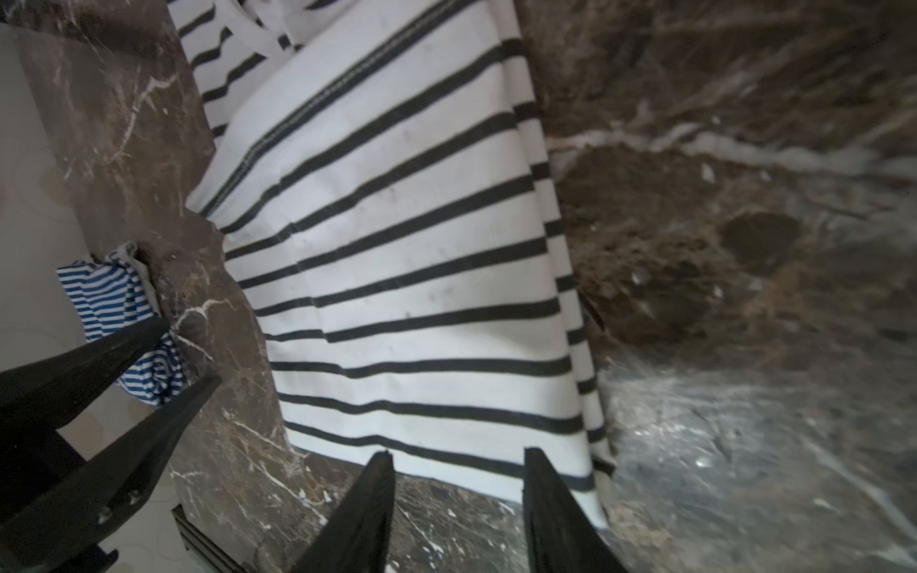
- Work out how far left or right the cloth at pixel (374, 192) is from the claw. Give it in cm.
- Estimate: 3.4 centimeters left.
- How far forward is the cloth at pixel (374, 192), measured from the fingertips along where the gripper points, in cm?
- 6.4 centimeters more.
